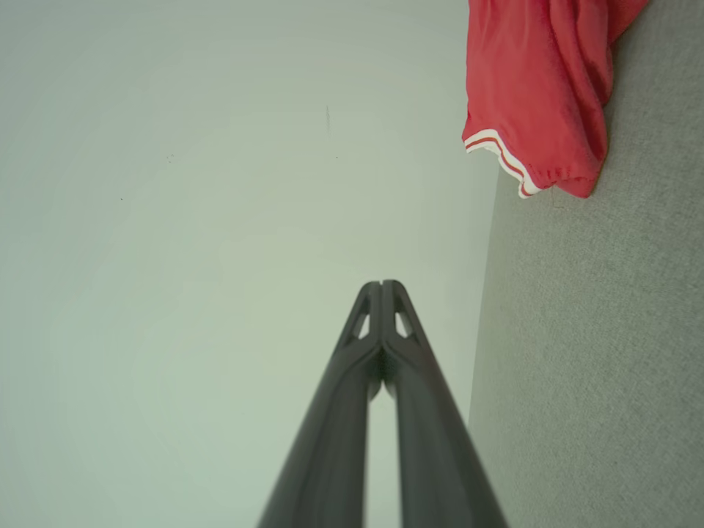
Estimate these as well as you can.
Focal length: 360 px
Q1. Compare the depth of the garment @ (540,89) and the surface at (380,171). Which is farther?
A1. The surface at (380,171)

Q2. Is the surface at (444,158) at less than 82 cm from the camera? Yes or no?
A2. Yes

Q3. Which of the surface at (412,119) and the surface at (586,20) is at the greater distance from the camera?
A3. The surface at (412,119)

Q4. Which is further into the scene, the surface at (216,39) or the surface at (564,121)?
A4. The surface at (216,39)

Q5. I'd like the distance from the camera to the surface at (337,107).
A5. Approximately 52.5 cm

